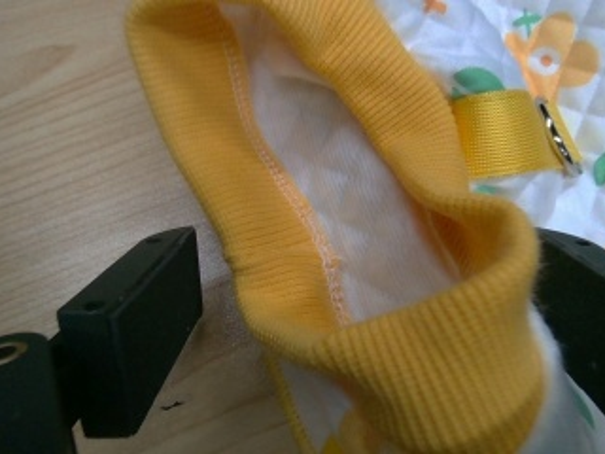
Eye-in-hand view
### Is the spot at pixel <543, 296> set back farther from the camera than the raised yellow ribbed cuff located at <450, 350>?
yes

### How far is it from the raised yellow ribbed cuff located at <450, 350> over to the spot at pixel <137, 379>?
approx 49 millimeters

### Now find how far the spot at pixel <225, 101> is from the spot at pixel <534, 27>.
Best guess: 92 millimeters.

